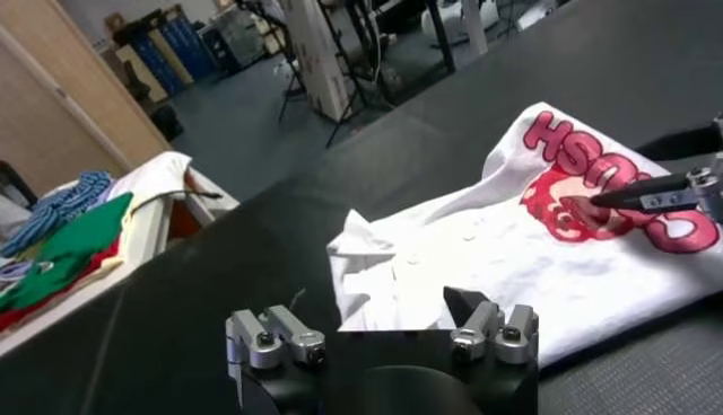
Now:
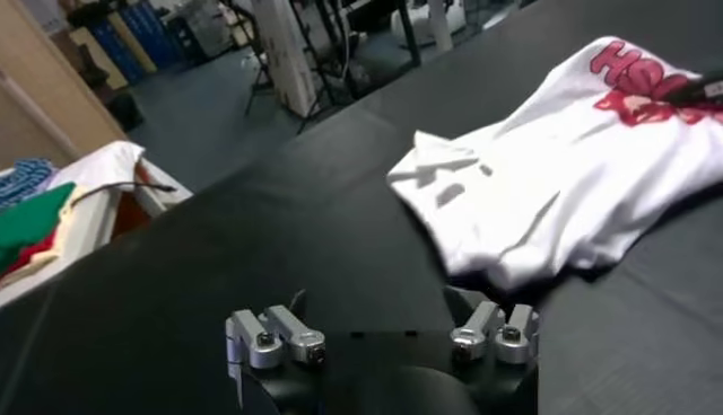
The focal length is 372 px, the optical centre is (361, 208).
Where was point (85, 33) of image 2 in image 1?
[129, 50]
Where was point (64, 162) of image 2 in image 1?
[120, 173]
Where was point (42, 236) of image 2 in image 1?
[108, 242]
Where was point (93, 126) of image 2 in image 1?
[140, 138]
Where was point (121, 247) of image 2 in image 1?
[181, 252]
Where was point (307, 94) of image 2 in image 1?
[340, 98]
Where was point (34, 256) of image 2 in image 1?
[103, 261]
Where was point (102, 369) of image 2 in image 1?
[173, 367]
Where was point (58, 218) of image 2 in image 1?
[120, 226]
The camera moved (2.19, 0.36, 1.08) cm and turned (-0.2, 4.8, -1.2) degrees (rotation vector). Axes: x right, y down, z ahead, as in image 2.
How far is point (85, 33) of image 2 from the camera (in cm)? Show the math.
In image 1: (129, 50)
Lens distortion: small
Without the rotation = (129, 50) rotated by (0.2, -4.8, 1.2) degrees = (86, 34)
Parallax in x = 86 − 85 = 1 px, too small to triangulate
Depth ≈ 616.8 cm
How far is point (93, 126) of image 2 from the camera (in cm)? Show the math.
In image 1: (140, 138)
Lens distortion: small
Without the rotation = (140, 138) rotated by (0.2, -4.8, 1.2) degrees = (97, 127)
Parallax in x = 97 − 93 = 4 px, too small to triangulate
Depth ≈ 200.6 cm
